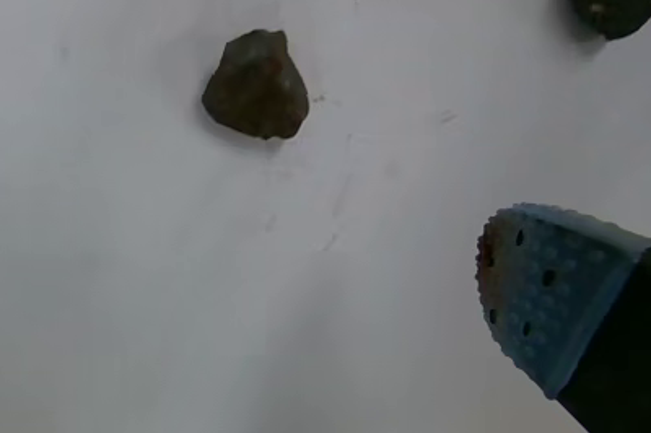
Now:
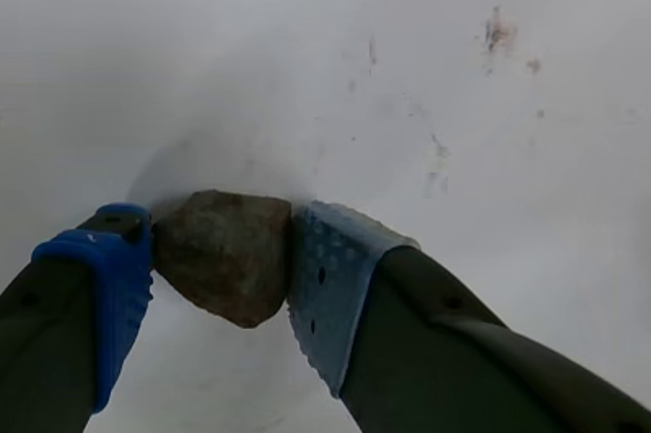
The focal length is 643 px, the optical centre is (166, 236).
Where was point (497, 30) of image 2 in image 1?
out of view
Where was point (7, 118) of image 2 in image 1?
[72, 46]
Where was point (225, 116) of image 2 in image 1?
[209, 0]
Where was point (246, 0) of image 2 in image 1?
out of view
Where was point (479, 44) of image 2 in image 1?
out of view
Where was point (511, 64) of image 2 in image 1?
out of view
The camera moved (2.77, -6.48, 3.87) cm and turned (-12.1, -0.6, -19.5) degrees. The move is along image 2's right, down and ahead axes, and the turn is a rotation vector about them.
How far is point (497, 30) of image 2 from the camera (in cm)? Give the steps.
Match in image 1: out of view, so can't triangulate
Estimated depth ≈ 10.2 cm
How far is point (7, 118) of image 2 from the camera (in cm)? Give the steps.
Match in image 1: (72, 46)
Lens distortion: small
With the camera's turn undone = (72, 46) rotated by (12.1, 0.6, 19.5) degrees = (170, -133)
Parallax in y = -133 - 118 = -251 px
Pixels from centre = -133 - 236 = -369 px
Depth = (focal length × move down - pixels from centre × move ahead) / parallax = (643 × (-6.48) - (-369) × 3.87) / (-251) = (-4166.64 - (-1428.03)) / (-251) = -2738.61 / (-251) = 10.9 cm
